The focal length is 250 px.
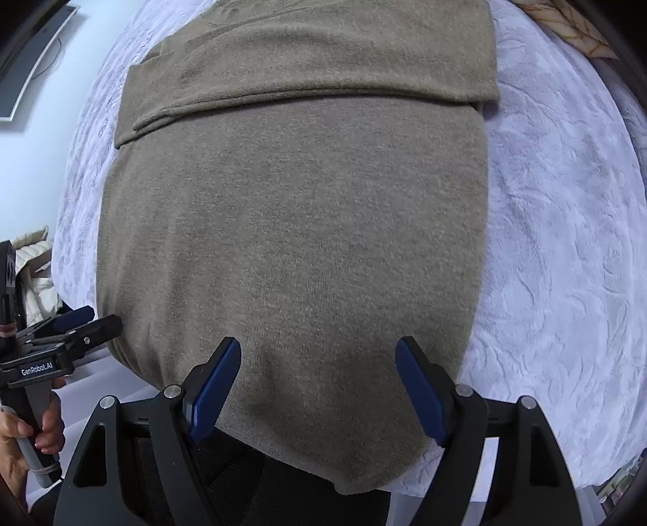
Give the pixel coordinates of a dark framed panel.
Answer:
[28, 68]

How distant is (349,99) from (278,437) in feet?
0.816

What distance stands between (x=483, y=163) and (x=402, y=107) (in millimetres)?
62

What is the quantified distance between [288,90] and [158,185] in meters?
0.145

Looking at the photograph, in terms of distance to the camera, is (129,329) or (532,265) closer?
(532,265)

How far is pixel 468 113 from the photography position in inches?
4.47

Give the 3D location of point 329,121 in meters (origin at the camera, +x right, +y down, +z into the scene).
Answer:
(0.006, -0.099, 0.137)

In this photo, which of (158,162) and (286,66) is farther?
(158,162)

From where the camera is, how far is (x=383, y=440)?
142 millimetres

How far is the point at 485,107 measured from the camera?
111mm

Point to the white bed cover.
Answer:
(566, 227)

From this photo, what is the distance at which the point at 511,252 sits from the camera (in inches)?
4.59

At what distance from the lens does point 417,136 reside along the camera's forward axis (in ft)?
0.413

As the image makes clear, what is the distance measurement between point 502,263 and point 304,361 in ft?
0.453

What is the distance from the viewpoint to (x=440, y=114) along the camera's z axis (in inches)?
4.74

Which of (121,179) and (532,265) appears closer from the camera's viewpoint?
(532,265)

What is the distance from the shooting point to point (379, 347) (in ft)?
0.463

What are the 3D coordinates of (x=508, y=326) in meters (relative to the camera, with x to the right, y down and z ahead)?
(0.117, 0.032, 0.119)

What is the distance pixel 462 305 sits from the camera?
12.6 cm
